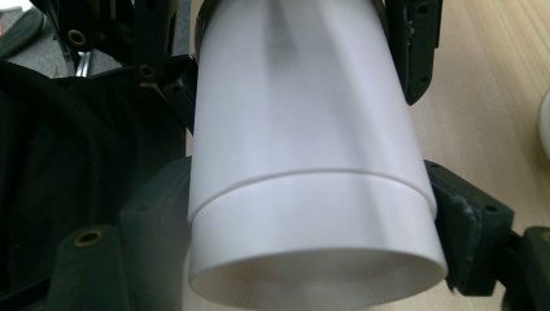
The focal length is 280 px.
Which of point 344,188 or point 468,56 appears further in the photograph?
point 468,56

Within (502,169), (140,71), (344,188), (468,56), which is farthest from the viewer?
(468,56)

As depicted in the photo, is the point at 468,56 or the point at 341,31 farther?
the point at 468,56

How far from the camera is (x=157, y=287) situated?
0.205 ft

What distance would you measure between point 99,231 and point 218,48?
53 mm

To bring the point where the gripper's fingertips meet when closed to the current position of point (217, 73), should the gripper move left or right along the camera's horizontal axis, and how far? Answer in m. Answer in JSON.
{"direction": "left", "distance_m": 0.023}

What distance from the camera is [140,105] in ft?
0.885

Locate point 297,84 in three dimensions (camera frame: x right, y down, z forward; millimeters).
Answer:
(5, -15, 62)

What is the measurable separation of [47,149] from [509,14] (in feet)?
1.103

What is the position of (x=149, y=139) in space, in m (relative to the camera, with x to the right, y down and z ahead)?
(-0.110, -0.014, 0.249)

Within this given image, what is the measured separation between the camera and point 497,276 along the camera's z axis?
0.065 metres

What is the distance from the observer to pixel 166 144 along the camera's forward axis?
0.252m

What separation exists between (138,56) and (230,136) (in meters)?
0.054

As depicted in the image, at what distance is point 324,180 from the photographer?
0.051 meters

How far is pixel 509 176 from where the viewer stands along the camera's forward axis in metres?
0.145

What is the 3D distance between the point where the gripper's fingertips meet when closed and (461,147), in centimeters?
10.3

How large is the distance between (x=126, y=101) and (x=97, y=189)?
9.8 cm

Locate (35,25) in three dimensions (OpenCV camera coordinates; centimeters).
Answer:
(-81.9, -44.6, 96.1)

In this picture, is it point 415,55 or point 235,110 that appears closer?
point 235,110

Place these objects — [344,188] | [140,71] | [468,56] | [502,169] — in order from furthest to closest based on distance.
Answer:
[468,56]
[502,169]
[140,71]
[344,188]

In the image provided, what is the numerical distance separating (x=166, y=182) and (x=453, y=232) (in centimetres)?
7.3

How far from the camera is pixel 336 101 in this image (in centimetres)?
6.1

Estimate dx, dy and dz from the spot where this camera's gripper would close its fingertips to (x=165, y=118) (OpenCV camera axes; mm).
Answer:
(-113, -41, 157)

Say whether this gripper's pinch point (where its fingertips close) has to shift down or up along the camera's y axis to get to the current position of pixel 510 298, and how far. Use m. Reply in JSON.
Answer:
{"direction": "down", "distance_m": 0.025}

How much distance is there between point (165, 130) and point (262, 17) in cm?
21.4

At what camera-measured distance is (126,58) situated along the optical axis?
0.098 meters

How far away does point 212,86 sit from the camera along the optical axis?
0.235 feet
